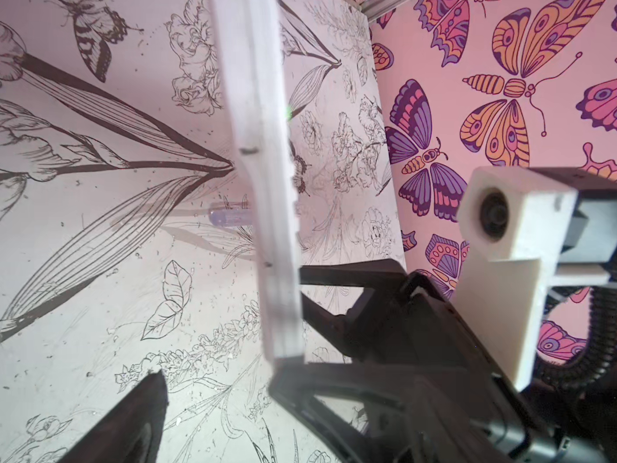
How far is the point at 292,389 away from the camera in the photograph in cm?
11.7

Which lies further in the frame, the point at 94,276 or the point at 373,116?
the point at 373,116

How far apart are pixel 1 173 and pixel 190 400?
0.222 metres

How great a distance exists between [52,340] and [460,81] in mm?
757

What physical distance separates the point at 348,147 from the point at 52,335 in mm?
481

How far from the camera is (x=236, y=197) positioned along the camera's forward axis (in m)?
0.326

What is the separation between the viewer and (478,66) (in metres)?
0.618

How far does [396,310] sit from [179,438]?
0.728 feet

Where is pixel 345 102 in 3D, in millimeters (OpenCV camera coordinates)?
(65, -223, 551)

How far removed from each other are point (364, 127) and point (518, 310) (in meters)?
0.525

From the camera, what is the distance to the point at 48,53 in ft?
0.648

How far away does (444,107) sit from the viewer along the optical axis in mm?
666

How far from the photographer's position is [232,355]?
1.012 feet

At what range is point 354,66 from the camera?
0.592 meters

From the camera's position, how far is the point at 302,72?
448 mm

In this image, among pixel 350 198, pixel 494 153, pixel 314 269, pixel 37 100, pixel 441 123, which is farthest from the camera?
pixel 441 123

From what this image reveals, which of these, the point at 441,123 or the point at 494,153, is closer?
the point at 494,153

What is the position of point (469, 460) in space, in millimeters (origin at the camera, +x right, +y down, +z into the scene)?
(34, 46, 67)

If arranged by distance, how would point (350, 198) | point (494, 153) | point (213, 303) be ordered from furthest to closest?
point (494, 153) > point (350, 198) > point (213, 303)

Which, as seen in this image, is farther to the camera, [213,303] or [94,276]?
[213,303]

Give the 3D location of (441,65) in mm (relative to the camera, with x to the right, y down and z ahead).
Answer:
(281, -333, 652)

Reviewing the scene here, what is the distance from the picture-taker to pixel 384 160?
2.217 ft

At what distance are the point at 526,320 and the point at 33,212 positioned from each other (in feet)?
0.939
